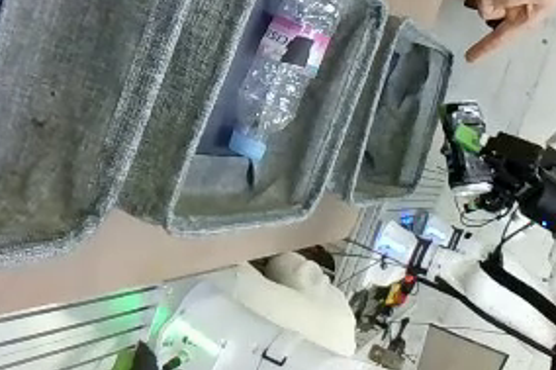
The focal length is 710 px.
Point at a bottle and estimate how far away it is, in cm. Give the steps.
Location: (300, 30)
Edge pixels: (257, 56), (308, 79)
Apparent size = √((308 − 257)² + (79 − 56)²) = 56 px
Physical size ≈ 5.0 cm
Distance from the camera = focal length × physical size ÷ apparent size = 710 × 5.0 ÷ 56 = 63.4 cm
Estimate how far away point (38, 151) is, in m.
0.37
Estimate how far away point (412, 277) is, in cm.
210.4
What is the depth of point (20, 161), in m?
0.37
